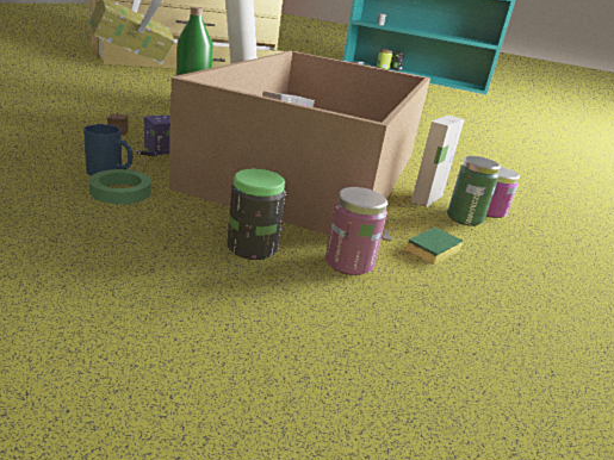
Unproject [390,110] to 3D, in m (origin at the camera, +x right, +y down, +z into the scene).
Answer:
(0.230, -0.330, 1.372)

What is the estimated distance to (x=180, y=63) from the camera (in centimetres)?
121.3

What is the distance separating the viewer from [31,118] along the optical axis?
1.253 metres

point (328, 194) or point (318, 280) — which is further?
point (328, 194)

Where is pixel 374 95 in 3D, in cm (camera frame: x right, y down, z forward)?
(18.7, -37.0, 137.1)

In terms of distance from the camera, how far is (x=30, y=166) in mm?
998

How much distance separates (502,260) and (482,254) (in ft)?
0.121

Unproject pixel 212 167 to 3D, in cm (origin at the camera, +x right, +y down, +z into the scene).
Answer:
(-17.8, -11.8, 94.0)

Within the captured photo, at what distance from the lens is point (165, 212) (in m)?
0.902

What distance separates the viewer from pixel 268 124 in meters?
0.868

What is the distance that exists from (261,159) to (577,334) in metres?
0.582

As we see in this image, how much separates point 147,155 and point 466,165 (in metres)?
0.700

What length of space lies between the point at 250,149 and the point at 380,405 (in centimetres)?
51.5

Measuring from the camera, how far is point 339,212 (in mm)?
766

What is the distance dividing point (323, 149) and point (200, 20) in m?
0.573

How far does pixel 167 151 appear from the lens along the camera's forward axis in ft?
3.813

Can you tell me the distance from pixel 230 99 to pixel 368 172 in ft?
0.900

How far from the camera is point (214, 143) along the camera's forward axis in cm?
91.9

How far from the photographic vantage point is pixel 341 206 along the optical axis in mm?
767
